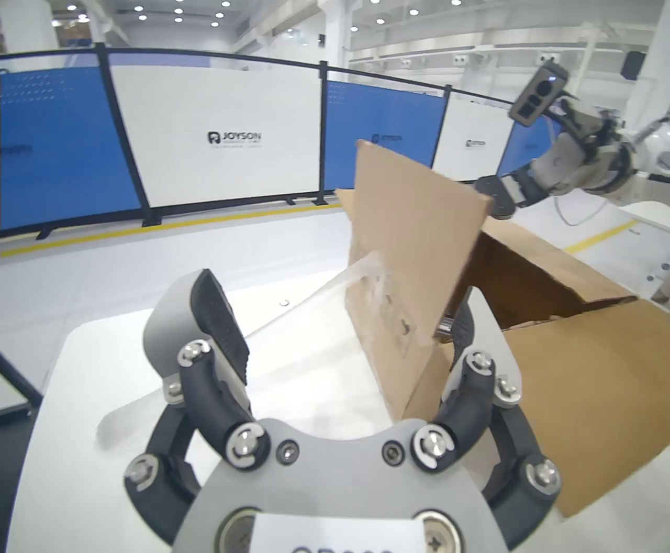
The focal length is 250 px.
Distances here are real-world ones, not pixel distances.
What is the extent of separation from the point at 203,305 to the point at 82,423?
13.83 inches

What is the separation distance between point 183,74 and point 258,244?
1.236 metres

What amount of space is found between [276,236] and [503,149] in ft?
11.077

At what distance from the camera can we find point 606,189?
0.880 feet

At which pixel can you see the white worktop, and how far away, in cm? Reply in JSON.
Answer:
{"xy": [304, 387], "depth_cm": 33.2}

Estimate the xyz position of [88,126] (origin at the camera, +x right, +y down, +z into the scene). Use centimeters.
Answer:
(-163.6, -96.3, 147.4)

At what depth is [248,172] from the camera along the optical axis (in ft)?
6.994

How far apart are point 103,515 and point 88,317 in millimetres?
1390

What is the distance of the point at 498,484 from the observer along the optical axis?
65 mm

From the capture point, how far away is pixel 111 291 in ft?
4.290

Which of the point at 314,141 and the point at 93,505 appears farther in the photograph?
the point at 314,141

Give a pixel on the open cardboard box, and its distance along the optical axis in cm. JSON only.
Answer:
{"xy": [574, 377], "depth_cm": 17.1}

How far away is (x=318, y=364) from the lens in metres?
0.362

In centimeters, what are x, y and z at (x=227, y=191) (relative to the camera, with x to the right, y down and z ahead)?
(-98.7, -73.7, 214.0)

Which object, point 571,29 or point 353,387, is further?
point 571,29

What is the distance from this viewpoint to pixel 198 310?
79mm

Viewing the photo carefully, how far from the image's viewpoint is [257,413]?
0.299 m

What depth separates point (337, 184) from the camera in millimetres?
2584
